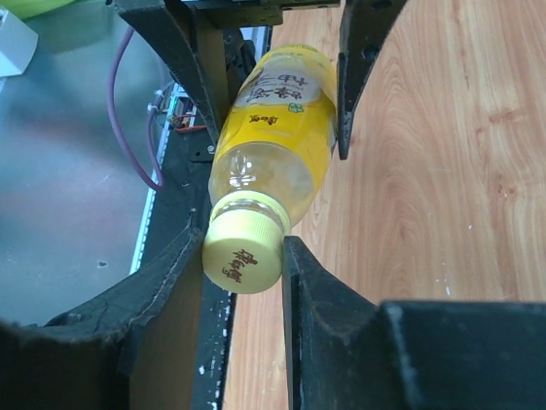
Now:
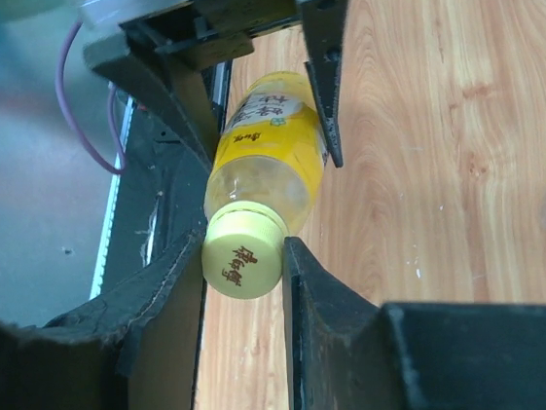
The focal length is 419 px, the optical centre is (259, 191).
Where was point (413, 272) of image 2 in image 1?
[442, 289]
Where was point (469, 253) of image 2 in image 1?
[500, 272]
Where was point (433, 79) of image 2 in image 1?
[459, 105]
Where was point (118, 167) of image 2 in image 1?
[154, 181]
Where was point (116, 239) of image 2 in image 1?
[149, 252]
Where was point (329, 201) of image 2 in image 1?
[358, 219]
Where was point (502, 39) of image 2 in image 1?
[527, 68]
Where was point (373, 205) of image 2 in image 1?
[401, 223]
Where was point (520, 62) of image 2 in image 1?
[545, 89]
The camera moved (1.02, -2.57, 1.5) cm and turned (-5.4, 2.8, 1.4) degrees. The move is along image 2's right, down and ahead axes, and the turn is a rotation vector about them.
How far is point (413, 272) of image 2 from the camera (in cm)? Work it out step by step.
In image 1: (442, 289)
Lens distortion: small
Corrected for the turn = (442, 289) rotated by (5.4, -2.8, -1.4) degrees = (417, 243)
Disparity in y = 243 - 272 = -29 px
Pixels from centre = 243 - 191 = 52 px
Depth = (focal length * move down - pixels from centre * move ahead) / disparity = (419 * (-2.57) - 52 * 1.5) / (-29) = (-1076.83 - 78) / (-29) = -1154.83 / (-29) = 39.8 cm
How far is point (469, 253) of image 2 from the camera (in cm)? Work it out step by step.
In image 1: (500, 272)
Lens distortion: small
Corrected for the turn = (500, 272) rotated by (5.4, -2.8, -1.4) degrees = (472, 225)
Disparity in y = 225 - 253 = -28 px
Pixels from centre = 225 - 191 = 34 px
Depth = (focal length * move down - pixels from centre * move ahead) / disparity = (419 * (-2.57) - 34 * 1.5) / (-28) = (-1076.83 - 51) / (-28) = -1127.83 / (-28) = 40.3 cm
